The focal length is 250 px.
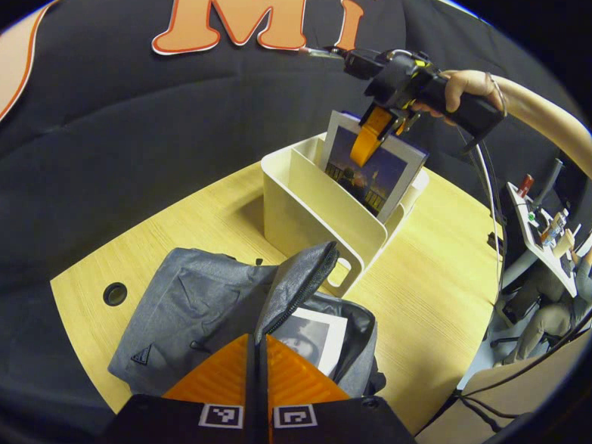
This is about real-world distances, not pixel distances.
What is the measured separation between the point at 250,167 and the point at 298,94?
27.5 centimetres

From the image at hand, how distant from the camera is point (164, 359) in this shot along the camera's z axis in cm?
26.0

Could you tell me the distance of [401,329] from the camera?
38.5 cm

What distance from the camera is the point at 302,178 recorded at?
0.464 meters

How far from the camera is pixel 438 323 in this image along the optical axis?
1.308ft

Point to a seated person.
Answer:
[590,287]

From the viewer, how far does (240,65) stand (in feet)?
1.214

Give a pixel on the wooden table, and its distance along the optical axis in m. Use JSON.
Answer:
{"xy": [433, 283], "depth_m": 0.470}

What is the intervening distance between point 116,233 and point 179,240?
0.514ft

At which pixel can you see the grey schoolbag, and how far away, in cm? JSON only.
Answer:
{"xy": [191, 313], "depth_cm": 32.8}

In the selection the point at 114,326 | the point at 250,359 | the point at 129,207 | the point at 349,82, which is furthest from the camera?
the point at 349,82

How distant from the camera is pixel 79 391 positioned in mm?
208

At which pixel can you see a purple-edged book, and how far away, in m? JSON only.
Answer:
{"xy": [376, 169], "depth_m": 0.363}

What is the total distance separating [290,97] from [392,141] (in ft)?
1.186

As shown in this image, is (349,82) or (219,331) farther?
(349,82)

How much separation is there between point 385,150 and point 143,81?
1.247 ft

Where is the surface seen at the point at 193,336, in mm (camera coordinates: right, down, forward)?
(-147, 194, 300)

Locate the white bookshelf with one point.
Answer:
[308,207]

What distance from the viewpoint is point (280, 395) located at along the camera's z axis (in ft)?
0.240

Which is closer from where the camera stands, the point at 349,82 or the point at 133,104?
the point at 133,104

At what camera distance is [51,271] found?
30.8 centimetres

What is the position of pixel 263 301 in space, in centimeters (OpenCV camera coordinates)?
(-4.8, 14.2, 35.9)
